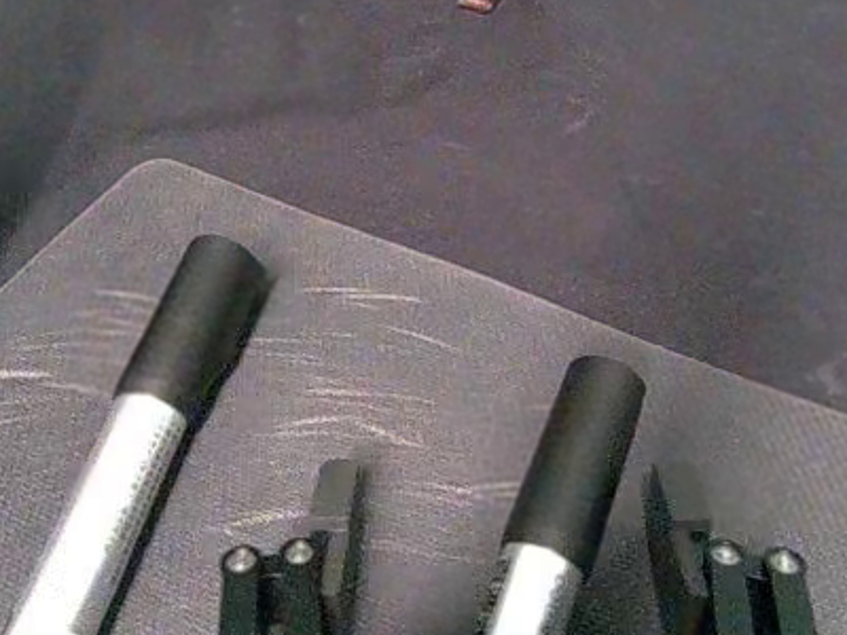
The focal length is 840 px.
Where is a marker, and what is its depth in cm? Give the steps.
Pixel: (570, 451)
Edges: (518, 500), (603, 526)
Size in the image = √((603 − 518)² + (526 − 500)²) = 89 px
Actual size ≈ 1.8 cm
Depth = focal length × actual size ÷ size in the image = 840 × 1.8 ÷ 89 = 17.0 cm
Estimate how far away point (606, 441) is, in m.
0.17
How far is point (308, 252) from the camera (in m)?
0.23
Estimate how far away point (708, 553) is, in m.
0.14
